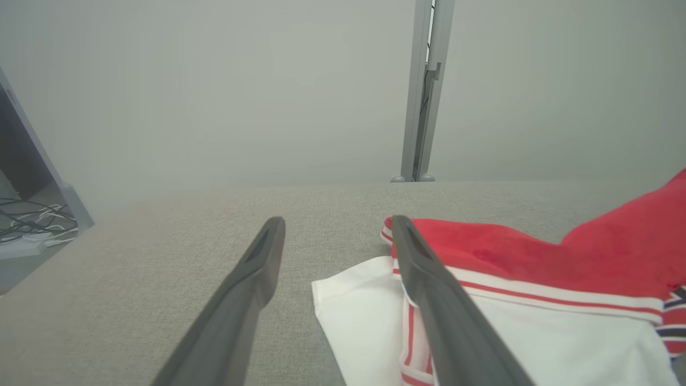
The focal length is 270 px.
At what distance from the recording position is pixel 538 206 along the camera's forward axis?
1.069 ft

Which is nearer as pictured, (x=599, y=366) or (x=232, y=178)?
(x=599, y=366)

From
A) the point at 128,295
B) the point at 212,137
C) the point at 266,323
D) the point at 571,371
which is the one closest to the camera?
the point at 571,371

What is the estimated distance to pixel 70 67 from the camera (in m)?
0.588

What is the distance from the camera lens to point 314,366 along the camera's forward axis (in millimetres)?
164

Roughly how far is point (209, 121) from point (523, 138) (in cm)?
76.6

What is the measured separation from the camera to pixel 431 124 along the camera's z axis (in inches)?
25.40

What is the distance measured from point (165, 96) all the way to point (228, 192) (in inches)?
15.75

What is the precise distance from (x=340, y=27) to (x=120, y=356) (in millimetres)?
603

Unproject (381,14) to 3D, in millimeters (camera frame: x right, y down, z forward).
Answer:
(76, -352, 534)

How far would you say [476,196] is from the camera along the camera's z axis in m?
0.355

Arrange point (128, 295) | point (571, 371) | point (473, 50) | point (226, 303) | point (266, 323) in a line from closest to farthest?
point (226, 303)
point (571, 371)
point (266, 323)
point (128, 295)
point (473, 50)

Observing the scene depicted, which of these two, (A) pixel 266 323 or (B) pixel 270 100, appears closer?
(A) pixel 266 323

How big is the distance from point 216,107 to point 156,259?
0.468 meters

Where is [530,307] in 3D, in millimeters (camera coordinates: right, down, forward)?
(121, 74, 167)

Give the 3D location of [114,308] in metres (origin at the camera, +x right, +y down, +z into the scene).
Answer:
(-0.191, 0.097, 0.209)

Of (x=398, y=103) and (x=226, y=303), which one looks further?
(x=398, y=103)

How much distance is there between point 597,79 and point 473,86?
0.278 metres

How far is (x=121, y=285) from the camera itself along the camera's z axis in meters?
0.233

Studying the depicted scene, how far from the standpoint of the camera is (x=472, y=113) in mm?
628

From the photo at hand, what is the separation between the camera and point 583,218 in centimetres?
29.9

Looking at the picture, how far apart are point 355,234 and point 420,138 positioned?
45.8cm

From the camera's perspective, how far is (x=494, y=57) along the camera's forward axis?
57.0 centimetres
